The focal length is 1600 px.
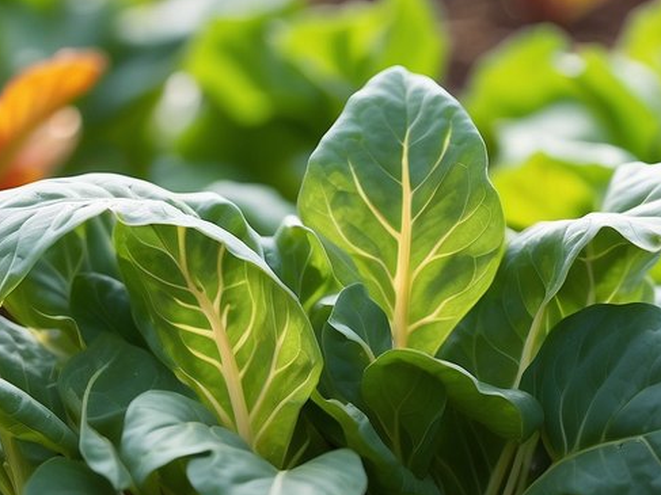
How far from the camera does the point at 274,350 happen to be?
1778 mm

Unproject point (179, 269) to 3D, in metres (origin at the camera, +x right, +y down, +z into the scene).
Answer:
(-0.17, 0.02, 1.75)

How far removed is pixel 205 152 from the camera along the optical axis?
3.42m

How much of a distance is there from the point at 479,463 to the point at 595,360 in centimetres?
20

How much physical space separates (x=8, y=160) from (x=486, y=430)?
1.31 metres

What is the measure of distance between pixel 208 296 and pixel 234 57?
1665 millimetres

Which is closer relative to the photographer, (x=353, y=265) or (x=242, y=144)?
(x=353, y=265)

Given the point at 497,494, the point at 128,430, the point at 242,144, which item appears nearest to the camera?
the point at 128,430

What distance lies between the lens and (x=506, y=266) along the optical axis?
1.92m

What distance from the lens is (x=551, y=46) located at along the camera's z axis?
134 inches

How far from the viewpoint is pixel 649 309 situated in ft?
6.05

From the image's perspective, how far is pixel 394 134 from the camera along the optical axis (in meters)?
1.88

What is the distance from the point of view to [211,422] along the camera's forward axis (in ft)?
5.82

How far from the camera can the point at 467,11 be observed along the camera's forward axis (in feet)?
17.6

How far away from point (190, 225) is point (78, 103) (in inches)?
71.5

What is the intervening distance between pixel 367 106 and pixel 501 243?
226 mm

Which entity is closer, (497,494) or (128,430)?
(128,430)

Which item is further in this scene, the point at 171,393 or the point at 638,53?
the point at 638,53

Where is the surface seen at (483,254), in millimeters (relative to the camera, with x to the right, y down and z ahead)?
(176, 8, 1879)

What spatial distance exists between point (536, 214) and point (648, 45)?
123 cm

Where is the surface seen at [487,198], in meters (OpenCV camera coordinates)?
(0.18, -0.06, 1.86)

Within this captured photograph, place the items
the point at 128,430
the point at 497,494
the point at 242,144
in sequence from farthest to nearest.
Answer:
the point at 242,144 > the point at 497,494 > the point at 128,430

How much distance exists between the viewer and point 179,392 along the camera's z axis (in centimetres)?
182
